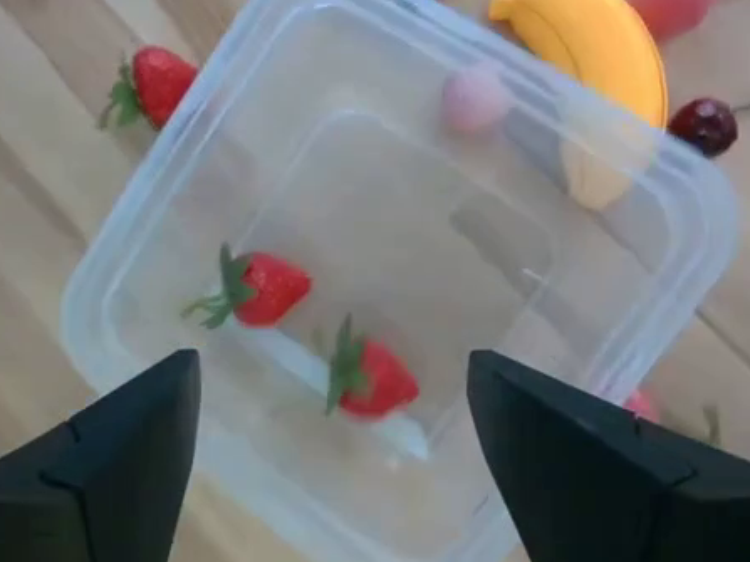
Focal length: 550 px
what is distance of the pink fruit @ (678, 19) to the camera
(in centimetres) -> 20 cm
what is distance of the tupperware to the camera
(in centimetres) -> 25 cm
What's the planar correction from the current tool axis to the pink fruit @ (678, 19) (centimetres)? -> Right by 13 cm, up by 8 cm
